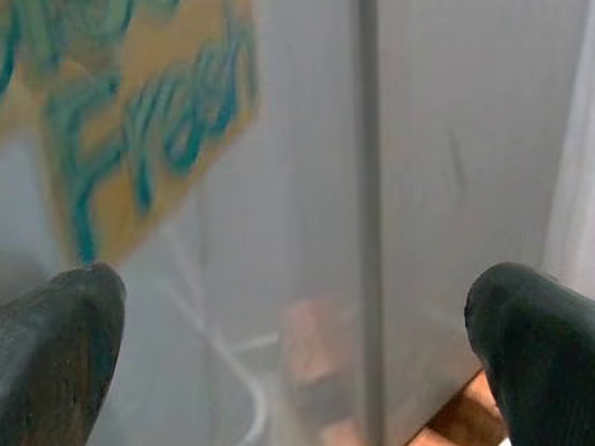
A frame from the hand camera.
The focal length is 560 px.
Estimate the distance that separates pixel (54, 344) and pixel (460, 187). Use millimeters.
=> Approx. 553 millimeters.
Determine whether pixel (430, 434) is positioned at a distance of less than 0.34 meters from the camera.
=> No.
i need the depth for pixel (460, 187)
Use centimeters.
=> Approx. 58.2 centimeters.
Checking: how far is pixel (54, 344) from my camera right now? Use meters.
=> Approx. 0.068 meters.
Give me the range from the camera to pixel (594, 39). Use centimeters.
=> Approx. 69.6 centimeters.
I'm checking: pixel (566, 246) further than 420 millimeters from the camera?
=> Yes.
